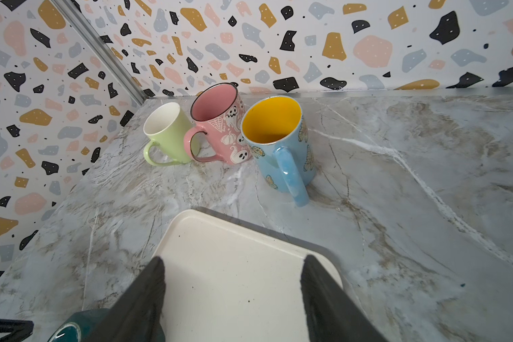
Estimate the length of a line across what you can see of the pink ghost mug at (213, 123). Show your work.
Actual size ≈ 12.3 cm
Edge pixels: (209, 88), (218, 160)
Size in pixels = √((218 − 209)² + (160 − 88)²) = 73 px
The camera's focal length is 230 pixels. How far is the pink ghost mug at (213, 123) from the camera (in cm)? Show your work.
Depth = focal length × actual size / size in pixels = 230 × 12.3 / 73 = 38.8 cm
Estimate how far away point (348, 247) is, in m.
0.274
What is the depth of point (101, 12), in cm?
59.7
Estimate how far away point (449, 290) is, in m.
0.219
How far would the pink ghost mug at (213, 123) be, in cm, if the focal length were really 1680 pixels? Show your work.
Depth = focal length × actual size / size in pixels = 1680 × 12.3 / 73 = 283.1 cm
